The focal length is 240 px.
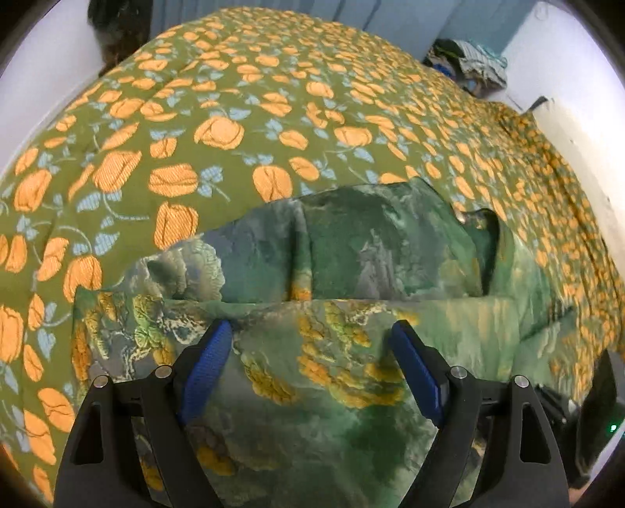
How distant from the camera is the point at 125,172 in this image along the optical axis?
14.3 cm

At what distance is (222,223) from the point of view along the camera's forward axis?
0.160 m

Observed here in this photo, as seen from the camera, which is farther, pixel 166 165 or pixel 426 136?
pixel 426 136

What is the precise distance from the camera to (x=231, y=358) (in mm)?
96

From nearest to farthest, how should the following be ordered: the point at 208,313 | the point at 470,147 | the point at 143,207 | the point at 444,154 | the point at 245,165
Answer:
1. the point at 208,313
2. the point at 143,207
3. the point at 245,165
4. the point at 444,154
5. the point at 470,147

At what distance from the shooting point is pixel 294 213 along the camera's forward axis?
0.460 ft

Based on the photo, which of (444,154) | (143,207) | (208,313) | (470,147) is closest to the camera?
(208,313)

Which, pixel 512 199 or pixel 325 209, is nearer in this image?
pixel 325 209

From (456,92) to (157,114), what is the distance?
125.5 cm

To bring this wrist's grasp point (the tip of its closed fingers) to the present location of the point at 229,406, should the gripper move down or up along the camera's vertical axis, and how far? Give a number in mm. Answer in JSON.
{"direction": "down", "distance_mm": 29}

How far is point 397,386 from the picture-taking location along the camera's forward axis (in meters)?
0.099

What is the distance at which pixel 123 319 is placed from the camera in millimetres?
87

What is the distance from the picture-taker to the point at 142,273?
0.103 metres

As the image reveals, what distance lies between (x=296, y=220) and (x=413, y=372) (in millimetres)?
100

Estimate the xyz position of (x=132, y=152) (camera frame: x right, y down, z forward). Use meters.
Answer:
(-0.155, -0.091, 0.150)

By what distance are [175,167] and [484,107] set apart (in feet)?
5.380

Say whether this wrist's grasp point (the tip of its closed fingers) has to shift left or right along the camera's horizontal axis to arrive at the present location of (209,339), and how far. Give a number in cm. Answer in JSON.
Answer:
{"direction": "left", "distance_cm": 4.0}

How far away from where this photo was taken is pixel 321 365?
0.324 feet

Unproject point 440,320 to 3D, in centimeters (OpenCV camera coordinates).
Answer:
(7.6, 3.7, 12.4)

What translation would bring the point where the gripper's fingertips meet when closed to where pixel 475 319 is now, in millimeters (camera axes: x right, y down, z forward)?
(114, 8, 5)

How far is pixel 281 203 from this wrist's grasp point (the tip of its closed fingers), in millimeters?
71

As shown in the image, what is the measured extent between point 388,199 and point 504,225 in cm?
20.4

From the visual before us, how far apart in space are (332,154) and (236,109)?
113mm

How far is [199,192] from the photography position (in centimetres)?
16.2

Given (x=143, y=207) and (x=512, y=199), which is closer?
(x=143, y=207)

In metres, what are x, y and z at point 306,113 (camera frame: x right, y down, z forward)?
(-0.005, -0.162, 0.237)

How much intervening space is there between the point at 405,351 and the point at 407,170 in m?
0.227
